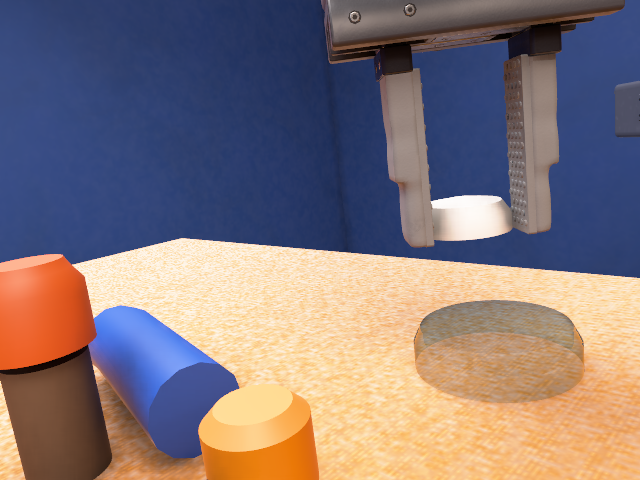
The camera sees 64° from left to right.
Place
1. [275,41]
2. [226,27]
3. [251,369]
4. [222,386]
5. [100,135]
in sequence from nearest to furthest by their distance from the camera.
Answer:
[222,386] < [251,369] < [100,135] < [226,27] < [275,41]

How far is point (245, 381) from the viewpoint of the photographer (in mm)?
271

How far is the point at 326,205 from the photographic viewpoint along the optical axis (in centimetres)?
306.5

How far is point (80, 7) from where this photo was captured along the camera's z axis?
2019 mm

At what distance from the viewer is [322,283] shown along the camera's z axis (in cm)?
44.2

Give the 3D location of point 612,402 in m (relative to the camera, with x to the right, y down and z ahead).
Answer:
(0.121, 0.067, 0.211)

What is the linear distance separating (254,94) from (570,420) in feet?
8.58

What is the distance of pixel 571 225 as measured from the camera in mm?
2244

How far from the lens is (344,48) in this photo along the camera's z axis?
19.9 cm

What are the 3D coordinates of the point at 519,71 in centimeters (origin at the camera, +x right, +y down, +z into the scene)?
(8.2, -6.9, 21.0)

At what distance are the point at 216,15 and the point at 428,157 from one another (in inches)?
49.94

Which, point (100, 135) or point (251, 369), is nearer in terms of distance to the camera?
point (251, 369)

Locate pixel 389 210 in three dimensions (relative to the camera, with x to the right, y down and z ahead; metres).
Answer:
(0.399, -0.169, 2.927)

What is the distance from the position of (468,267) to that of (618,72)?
6.544ft

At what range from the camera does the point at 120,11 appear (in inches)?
83.95

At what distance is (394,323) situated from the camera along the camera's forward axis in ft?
1.08

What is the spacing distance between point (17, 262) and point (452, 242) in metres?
2.62

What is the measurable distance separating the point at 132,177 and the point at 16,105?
1.644ft

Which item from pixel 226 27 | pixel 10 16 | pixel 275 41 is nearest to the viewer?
pixel 10 16

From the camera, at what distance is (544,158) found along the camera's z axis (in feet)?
0.70

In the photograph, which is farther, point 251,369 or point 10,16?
point 10,16

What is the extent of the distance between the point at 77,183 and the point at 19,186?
20.9 cm
